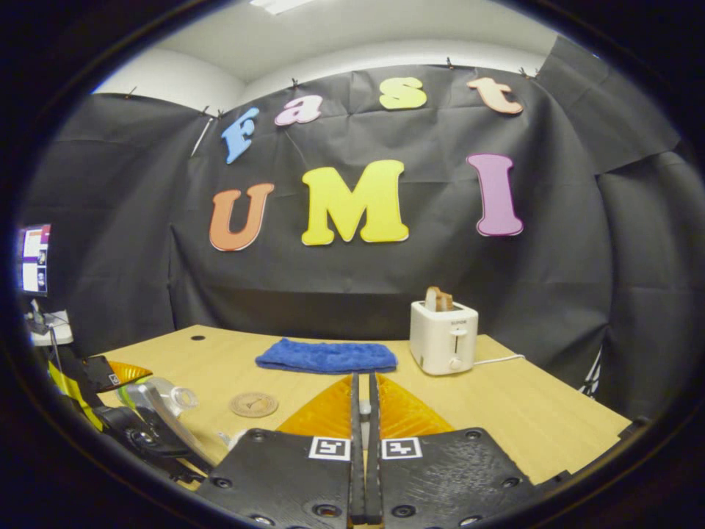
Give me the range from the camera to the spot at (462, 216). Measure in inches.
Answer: About 23.6 in
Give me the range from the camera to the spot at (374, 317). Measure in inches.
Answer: About 26.7 in
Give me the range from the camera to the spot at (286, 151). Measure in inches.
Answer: About 32.5 in
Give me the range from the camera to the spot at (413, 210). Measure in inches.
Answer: About 25.9 in
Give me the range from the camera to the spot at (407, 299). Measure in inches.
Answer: About 25.6 in
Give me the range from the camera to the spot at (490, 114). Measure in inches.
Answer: About 23.3 in
